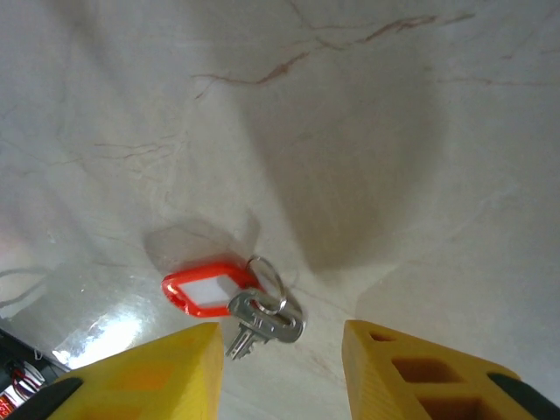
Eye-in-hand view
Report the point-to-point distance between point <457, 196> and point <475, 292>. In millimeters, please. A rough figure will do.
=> My estimate is 24 mm.
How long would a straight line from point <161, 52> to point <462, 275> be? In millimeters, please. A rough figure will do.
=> That's roughly 85 mm.
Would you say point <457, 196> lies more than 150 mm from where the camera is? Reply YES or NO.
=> NO.
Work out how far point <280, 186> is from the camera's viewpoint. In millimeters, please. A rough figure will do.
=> 84 mm, roughly.
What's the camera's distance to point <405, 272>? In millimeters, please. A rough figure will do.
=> Point <405, 272> sits about 80 mm away.
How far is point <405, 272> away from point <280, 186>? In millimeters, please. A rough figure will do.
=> About 36 mm apart.
